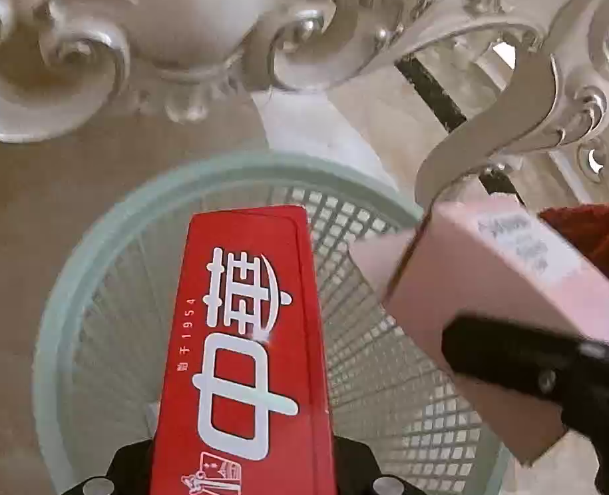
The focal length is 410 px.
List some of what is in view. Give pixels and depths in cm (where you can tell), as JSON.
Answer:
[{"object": "long red box", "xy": [246, 389], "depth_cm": 7.7}, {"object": "pink box", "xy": [496, 296], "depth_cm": 10.5}, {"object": "pale green mesh waste basket", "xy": [383, 362]}, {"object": "table", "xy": [136, 16], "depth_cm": 12.2}]

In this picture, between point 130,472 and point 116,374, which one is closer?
point 130,472

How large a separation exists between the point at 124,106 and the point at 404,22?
0.148 meters

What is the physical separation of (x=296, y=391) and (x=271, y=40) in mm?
144

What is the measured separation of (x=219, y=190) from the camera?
0.230 metres

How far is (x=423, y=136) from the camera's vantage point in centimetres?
69.3

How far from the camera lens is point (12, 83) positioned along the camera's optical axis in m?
0.118

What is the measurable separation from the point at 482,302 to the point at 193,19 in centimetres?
13.5

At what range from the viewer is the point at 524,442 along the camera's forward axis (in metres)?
0.103

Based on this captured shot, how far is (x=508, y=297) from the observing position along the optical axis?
0.336 feet

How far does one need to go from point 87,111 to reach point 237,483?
15.1 cm

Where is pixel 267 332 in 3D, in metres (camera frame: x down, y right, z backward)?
(0.018, -0.008, -0.088)

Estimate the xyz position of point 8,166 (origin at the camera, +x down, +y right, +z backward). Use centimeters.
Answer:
(-12.6, -38.1, -43.4)

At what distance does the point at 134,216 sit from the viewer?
0.639ft

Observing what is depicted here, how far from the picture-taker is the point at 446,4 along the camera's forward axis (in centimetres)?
19.7

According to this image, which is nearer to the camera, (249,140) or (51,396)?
(51,396)

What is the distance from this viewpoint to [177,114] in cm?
17.5

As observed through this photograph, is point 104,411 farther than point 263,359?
Yes
